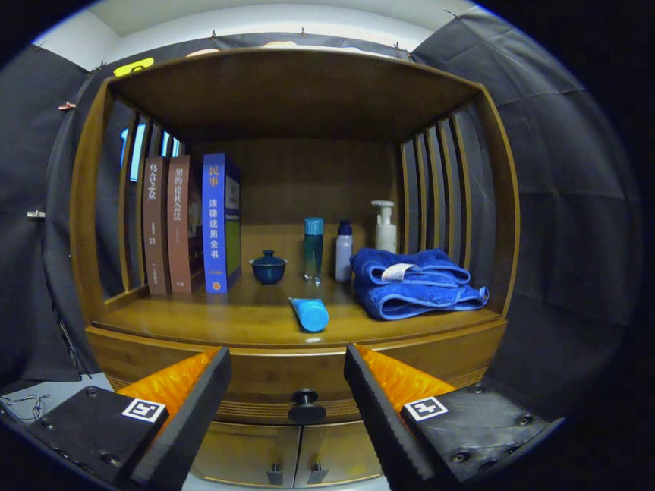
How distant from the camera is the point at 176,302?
31.0cm

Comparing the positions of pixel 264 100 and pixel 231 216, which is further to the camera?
pixel 231 216

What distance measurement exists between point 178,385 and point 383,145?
26.11 inches

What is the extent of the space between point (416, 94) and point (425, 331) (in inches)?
15.29

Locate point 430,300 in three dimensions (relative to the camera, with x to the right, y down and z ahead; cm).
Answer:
(13.2, 7.6, 28.8)

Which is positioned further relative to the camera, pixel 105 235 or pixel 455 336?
pixel 105 235

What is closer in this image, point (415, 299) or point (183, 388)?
point (183, 388)

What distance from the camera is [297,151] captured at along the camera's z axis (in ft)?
1.81

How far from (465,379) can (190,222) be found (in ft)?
1.65

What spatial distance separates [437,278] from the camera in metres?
0.30

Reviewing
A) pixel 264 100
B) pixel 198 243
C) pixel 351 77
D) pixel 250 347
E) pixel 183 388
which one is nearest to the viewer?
pixel 183 388

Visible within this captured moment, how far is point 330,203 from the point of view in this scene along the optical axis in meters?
0.57

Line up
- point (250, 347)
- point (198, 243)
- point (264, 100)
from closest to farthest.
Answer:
1. point (250, 347)
2. point (264, 100)
3. point (198, 243)

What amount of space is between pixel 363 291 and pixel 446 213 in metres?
0.23

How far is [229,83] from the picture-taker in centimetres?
26.5

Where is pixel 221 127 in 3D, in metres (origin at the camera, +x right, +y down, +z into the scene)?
(-0.211, -0.288, 0.433)

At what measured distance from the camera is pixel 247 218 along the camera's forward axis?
54.2 cm

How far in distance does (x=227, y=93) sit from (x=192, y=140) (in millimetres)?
237

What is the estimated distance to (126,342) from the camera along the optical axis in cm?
17.5

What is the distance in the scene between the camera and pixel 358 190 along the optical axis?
23.00 inches

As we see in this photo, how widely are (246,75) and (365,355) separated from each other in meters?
0.39

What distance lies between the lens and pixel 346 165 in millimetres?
575

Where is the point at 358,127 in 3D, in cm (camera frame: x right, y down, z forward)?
(7.7, -29.1, 47.9)
